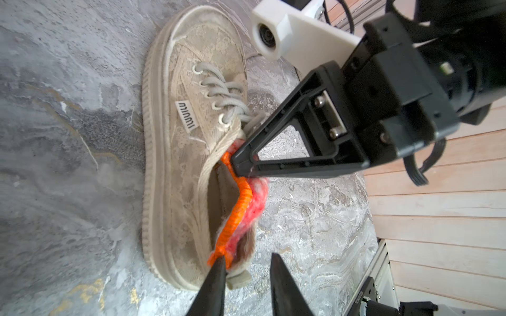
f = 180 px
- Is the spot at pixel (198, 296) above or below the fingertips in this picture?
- The spot at pixel (198, 296) appears below the fingertips in the picture.
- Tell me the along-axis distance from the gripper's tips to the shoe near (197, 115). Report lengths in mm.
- Close to 73 mm.
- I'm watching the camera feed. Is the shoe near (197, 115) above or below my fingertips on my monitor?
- In the photo, the shoe near (197, 115) is above the fingertips.
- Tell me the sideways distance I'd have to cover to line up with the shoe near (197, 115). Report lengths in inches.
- Close to 1.5 in to the left.
